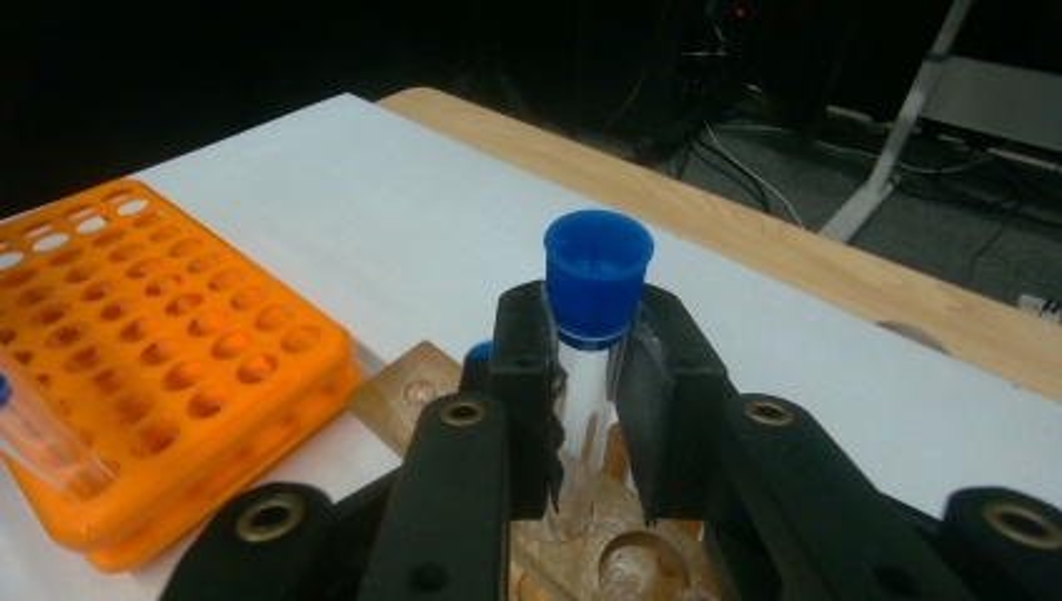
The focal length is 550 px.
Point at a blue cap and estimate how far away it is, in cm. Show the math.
Pixel: (599, 244)
Edge pixels: (547, 280), (642, 280)
Apparent span = 642 - 547 = 95 px
Real span ≈ 1.3 cm
Depth = focal length · real span / apparent span = 550 · 1.3 / 95 = 7.5 cm
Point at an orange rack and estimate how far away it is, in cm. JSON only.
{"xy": [189, 366], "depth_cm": 24.1}
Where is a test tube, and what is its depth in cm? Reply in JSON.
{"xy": [41, 444], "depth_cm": 17.5}
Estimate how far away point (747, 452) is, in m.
0.06
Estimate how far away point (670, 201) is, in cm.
45.2
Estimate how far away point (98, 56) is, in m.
0.94
